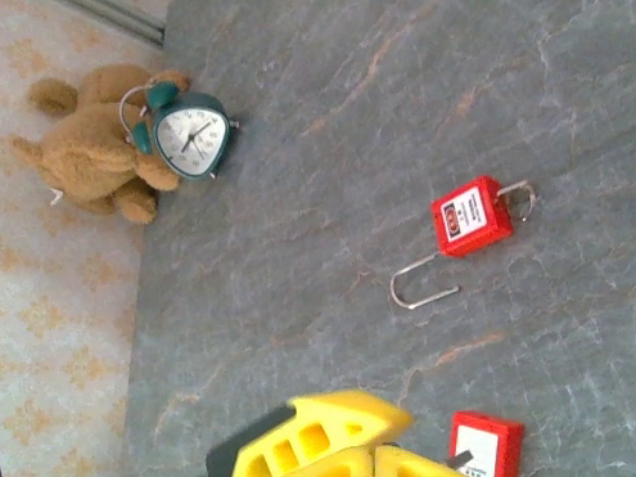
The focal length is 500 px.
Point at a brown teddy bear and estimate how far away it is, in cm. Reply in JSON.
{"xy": [84, 158], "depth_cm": 59.5}
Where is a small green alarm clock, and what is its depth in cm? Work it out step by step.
Location: (193, 126)
Endpoints: (160, 154), (190, 92)
Apparent size = √((190 − 160)² + (154 − 92)²) = 69 px
Physical size ≈ 7.5 cm
Depth = focal length × physical size / apparent size = 500 × 7.5 / 69 = 54.3 cm
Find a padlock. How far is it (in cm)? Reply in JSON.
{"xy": [472, 216], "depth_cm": 31.8}
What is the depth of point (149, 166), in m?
0.625
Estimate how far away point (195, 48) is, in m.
0.680
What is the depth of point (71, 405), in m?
0.700
